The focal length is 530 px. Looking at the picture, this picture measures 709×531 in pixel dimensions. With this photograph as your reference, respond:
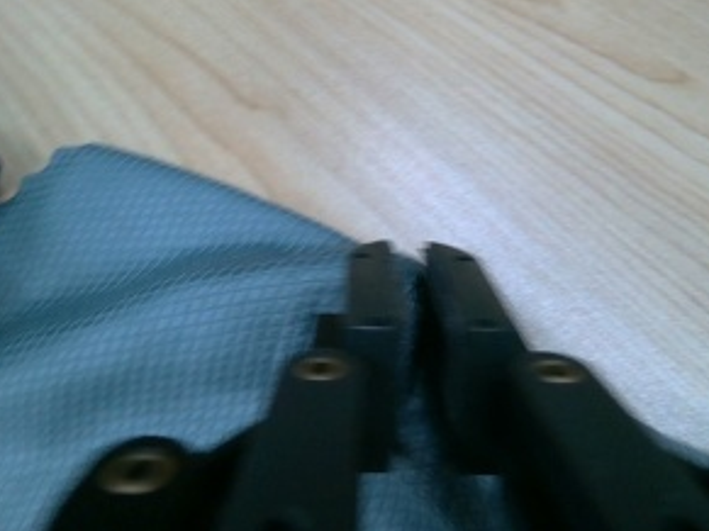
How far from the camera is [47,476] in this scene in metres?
0.111

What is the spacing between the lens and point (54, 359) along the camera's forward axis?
0.371 feet

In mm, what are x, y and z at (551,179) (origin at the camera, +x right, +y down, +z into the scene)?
(55, -24, 146)

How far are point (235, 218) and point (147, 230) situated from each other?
0.079ft

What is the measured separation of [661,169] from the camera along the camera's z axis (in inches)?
5.66

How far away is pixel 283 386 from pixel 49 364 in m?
0.072

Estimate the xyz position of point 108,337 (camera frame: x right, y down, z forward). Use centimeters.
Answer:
(-5.2, 1.5, 11.2)

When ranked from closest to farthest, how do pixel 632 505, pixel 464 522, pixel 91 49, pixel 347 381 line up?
pixel 632 505
pixel 347 381
pixel 464 522
pixel 91 49

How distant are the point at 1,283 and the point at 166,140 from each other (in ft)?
0.201

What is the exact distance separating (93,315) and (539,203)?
0.380 ft

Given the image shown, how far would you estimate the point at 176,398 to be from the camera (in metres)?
0.110

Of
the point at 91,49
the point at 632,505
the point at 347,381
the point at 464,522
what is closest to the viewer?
the point at 632,505

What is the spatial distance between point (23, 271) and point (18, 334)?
0.086ft

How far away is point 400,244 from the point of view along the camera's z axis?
0.144 m

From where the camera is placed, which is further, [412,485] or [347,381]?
[412,485]

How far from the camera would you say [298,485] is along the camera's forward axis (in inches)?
2.01

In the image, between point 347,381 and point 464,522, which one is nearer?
point 347,381

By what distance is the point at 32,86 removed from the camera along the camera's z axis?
179 millimetres

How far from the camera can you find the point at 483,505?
0.094 meters

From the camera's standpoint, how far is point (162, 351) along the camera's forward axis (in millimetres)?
109

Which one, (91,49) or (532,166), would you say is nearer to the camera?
(532,166)

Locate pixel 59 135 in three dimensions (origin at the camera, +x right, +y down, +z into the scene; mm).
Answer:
(-94, -42, 170)

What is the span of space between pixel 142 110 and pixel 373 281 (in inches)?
4.63
